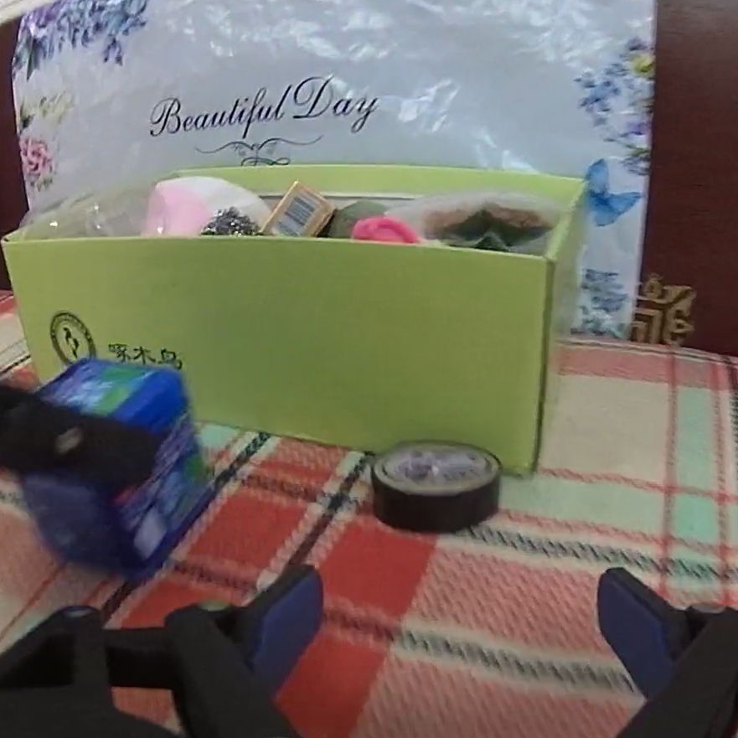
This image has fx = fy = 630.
Measure the width of the black tape roll at pixel column 425, row 484 from the image. I need it in mm.
=> 44 millimeters.
which one is more distant the blue container at pixel column 127, row 534 or the black tape roll at pixel column 425, row 484
=> The black tape roll.
Next, the distance between the green box at pixel column 360, row 344 and the blue container at pixel column 127, row 534. I need it in mm.
=> 105 millimeters.
